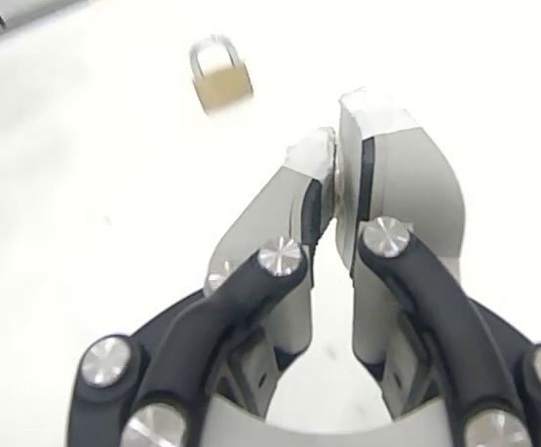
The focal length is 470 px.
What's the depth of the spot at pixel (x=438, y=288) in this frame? 79 millimetres
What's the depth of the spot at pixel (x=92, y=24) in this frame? 476 millimetres
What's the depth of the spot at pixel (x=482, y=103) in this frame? 321 millimetres
